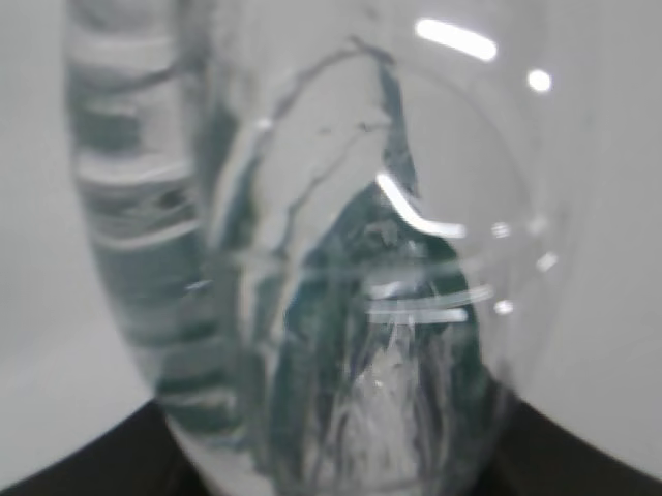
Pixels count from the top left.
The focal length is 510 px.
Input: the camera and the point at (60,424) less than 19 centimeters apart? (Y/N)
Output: N
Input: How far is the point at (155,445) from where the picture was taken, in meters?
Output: 0.070 meters
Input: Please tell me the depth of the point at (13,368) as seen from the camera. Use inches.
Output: 9.0 inches
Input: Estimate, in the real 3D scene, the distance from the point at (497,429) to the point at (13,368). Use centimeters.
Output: 22.8 centimeters
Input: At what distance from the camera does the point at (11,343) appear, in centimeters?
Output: 22.6 centimeters
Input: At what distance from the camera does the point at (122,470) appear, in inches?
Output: 2.5 inches
